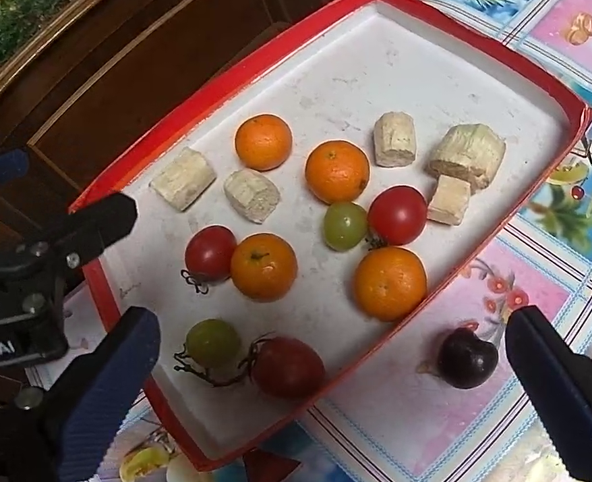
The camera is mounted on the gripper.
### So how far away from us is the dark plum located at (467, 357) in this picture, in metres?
The dark plum located at (467, 357) sits about 0.17 meters away.

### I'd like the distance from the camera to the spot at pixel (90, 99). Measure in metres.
Close to 0.79 meters.

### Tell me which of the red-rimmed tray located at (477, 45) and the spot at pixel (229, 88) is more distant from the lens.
The spot at pixel (229, 88) is the more distant one.

